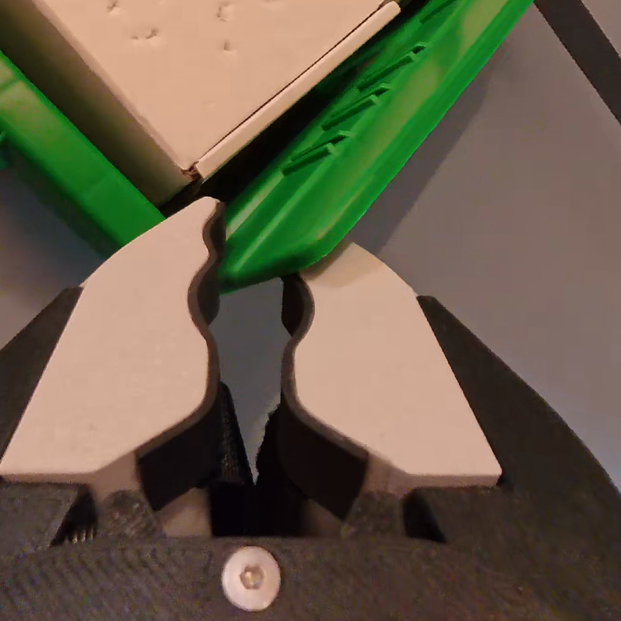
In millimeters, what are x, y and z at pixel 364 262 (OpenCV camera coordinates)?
(11, -11, 106)

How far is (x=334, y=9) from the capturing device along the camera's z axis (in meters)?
0.155

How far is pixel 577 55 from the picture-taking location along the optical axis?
12.97 inches

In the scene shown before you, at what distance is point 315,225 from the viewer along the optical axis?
10.0 cm

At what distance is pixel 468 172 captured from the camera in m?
0.269

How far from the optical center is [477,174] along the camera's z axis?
27.3 centimetres

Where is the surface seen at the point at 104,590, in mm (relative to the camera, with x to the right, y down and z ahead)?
(-21, 27, 51)

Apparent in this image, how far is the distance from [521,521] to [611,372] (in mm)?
300

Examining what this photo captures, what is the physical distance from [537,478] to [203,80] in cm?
12.3

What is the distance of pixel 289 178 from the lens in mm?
130

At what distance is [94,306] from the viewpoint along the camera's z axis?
3.43 inches

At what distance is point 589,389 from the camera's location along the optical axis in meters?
0.313

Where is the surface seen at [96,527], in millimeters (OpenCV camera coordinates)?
(-28, 27, 65)

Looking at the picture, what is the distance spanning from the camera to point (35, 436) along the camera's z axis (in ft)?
0.219
